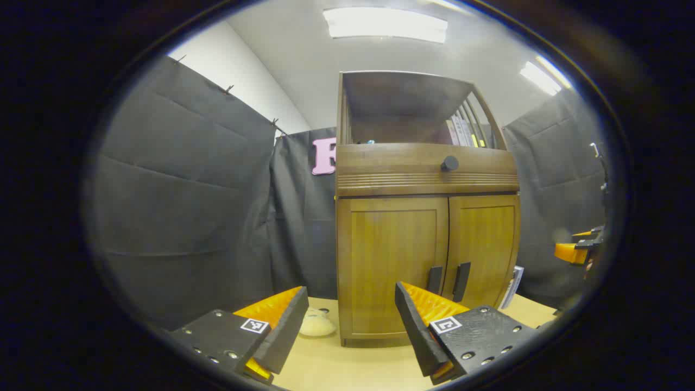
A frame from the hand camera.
<question>Could you check if the round dark knob at x=449, y=163 is closer to the camera than 10 centimeters?</question>
<answer>no</answer>
<question>Of point x=316, y=262 and the brown wooden double-door shoe cabinet at x=426, y=217, which sits deeper in the scene?</question>
<answer>point x=316, y=262</answer>
<question>Measure the straight-line distance from the round dark knob at x=449, y=163 to the brown wooden double-door shoe cabinet at x=426, y=217.</question>
<answer>14.4 centimeters</answer>
<question>what is distance of point x=482, y=153 to the camera</question>
<answer>34.2 centimeters</answer>
<question>I want to know how far point x=282, y=165 is from the camera.</question>
<answer>112.5 centimeters</answer>
<question>Depth to point x=469, y=191, please.</question>
<answer>33.3 centimeters</answer>
<question>What's the depth of point x=292, y=165 in this frame?</question>
<answer>112.8 centimeters</answer>
